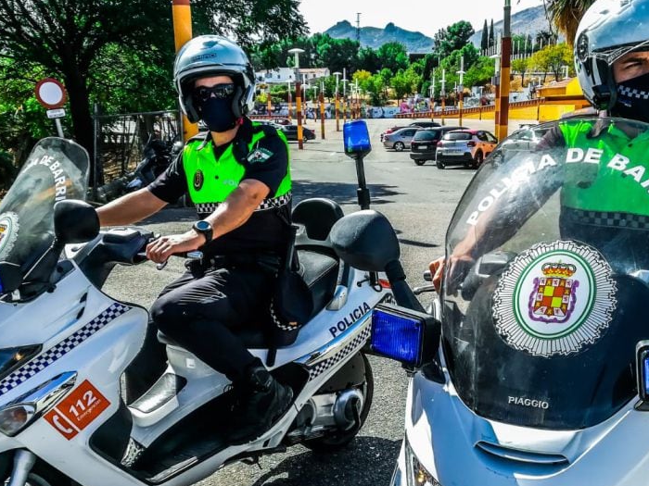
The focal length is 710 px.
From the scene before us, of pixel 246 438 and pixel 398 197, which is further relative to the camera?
pixel 398 197

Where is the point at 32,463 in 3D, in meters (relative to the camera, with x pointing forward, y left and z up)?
(2.42, 0.96, -0.73)

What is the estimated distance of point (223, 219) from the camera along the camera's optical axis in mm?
2890

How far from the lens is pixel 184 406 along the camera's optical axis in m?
3.05

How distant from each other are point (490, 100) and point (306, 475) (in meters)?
78.9

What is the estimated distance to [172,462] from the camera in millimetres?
2852

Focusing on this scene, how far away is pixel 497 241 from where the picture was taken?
1671 millimetres

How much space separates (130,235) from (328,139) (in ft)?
153

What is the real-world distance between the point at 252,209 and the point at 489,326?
163cm

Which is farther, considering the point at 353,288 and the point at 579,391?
the point at 353,288

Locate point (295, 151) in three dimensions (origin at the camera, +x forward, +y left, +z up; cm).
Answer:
(3646, 148, 471)

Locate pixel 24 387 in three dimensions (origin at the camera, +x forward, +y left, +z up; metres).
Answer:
(2.43, 1.00, -0.48)

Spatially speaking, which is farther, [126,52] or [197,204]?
[126,52]

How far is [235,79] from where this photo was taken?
10.8 ft

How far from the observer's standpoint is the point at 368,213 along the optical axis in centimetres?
176

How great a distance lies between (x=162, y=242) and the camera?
2.51m

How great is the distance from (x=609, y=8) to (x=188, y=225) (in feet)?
27.8

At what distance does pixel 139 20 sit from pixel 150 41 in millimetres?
734

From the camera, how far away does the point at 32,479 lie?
2.47m

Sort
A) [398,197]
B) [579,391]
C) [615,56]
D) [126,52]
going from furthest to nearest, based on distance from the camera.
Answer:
[126,52] → [398,197] → [615,56] → [579,391]

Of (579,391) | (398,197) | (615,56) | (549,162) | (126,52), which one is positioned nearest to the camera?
(579,391)

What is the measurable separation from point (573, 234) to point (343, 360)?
6.40ft

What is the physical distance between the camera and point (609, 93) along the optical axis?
2350mm
